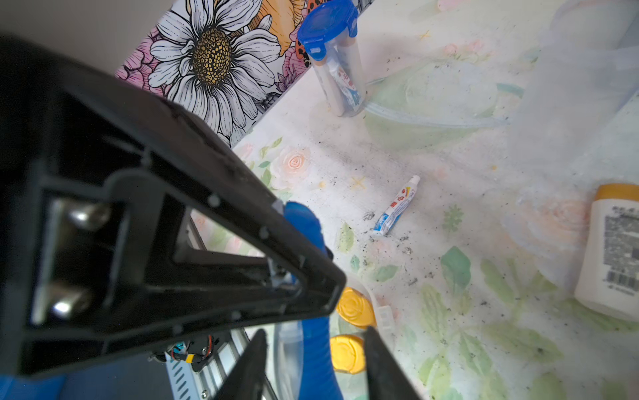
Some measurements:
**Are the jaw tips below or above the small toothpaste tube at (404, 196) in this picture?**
below

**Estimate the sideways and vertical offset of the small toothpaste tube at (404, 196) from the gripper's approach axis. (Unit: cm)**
12.3 right, then 3.5 down

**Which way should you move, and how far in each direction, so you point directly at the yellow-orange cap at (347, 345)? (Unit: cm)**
2.4 right, then 6.9 down

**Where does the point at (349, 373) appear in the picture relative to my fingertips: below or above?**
below

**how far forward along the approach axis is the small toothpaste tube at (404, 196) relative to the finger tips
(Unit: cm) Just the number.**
21.9

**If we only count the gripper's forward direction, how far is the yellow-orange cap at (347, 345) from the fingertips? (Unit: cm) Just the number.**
4.3

